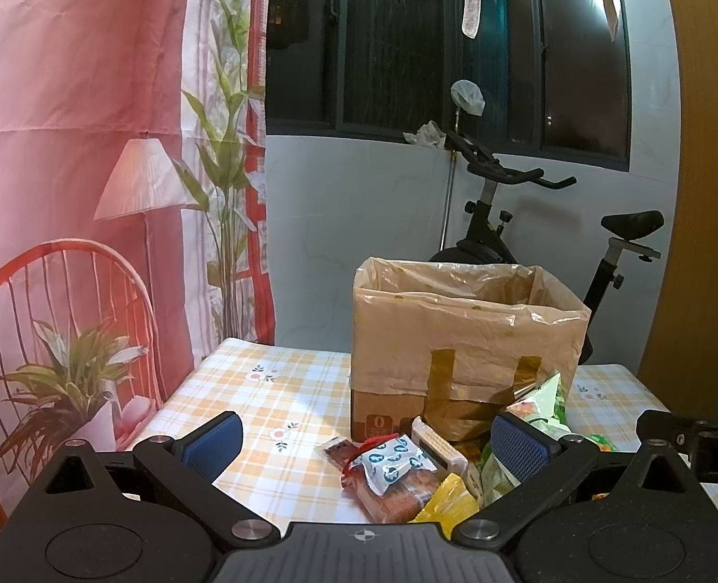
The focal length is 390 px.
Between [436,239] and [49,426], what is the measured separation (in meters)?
1.862

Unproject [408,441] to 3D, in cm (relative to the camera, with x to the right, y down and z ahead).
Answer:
(5.9, 17.8, 43.4)

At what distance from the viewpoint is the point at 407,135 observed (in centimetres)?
179.2

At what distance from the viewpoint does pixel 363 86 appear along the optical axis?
64.64 inches

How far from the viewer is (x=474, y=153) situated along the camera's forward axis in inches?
61.59

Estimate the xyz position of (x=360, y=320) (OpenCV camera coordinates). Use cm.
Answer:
(0.1, 3.4, 45.7)

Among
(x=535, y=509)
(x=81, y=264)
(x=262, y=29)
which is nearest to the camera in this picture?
(x=535, y=509)

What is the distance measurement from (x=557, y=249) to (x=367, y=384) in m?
1.425

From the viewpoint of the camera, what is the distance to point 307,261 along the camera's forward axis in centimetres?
148.6

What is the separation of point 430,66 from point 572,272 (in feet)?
4.291

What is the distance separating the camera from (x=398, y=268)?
63.1 cm

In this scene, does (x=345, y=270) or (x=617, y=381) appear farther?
(x=345, y=270)

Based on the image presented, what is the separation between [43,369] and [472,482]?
1.767 ft

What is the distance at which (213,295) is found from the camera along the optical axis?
2.668ft

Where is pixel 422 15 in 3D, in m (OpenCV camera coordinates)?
(0.338, -1.534, 1.717)

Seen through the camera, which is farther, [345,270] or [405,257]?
[405,257]

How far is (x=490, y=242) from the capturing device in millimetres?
1546

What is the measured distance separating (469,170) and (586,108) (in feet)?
2.408

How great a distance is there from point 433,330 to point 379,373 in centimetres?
8.7

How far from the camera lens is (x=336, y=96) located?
1.530m

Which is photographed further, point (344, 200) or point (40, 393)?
point (344, 200)

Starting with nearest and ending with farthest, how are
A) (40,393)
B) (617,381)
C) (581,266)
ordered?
1. (40,393)
2. (617,381)
3. (581,266)

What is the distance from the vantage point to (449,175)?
1936 mm
